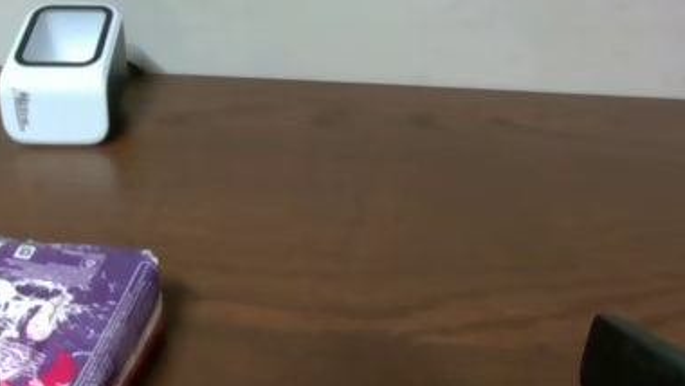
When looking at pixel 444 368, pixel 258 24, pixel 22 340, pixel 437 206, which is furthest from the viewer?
pixel 258 24

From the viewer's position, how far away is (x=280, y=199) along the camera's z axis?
421 millimetres

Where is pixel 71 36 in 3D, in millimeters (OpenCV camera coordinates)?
(-234, -135, 476)

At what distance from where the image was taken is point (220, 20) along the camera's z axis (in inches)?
22.41

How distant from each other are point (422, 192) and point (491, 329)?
0.135 m

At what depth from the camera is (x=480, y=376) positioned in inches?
12.08

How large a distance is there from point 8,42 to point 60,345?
1.572 feet

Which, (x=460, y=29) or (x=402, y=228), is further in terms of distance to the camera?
(x=460, y=29)

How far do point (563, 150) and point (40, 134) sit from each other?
1.427 feet

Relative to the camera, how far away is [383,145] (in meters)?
0.498

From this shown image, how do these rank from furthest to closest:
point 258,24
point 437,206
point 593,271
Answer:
point 258,24 → point 437,206 → point 593,271

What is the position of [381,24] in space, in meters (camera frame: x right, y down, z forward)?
(0.037, -0.166, 0.575)

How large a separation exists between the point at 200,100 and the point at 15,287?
13.03 inches

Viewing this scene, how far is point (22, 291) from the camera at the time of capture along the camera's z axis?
0.246m

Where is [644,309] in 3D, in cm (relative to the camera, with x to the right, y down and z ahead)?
(17.1, 6.6, 35.6)

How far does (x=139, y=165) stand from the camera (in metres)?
0.447

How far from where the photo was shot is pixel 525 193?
450 millimetres

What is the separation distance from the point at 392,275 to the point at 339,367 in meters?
0.078

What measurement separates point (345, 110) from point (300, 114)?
4.4 cm

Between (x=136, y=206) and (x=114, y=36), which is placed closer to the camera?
(x=136, y=206)

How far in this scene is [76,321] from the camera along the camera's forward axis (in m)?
0.236

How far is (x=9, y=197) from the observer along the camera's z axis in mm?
398
